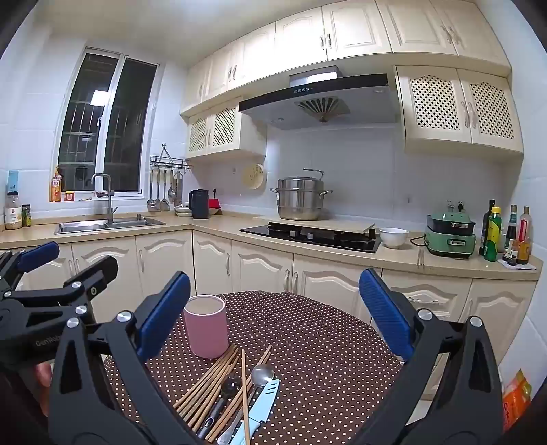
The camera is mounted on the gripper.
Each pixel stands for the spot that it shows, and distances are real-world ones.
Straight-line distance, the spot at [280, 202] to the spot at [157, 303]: 1070 mm.
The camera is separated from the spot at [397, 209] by 1063 mm.
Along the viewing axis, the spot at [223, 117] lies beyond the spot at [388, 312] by 1347 mm.
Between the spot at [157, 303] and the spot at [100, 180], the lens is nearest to the spot at [157, 303].
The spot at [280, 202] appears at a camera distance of 1140 mm.
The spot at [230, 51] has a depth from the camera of 1234 mm.
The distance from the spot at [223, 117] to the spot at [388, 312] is 1603 mm.
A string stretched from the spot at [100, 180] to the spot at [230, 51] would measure 1375 mm.
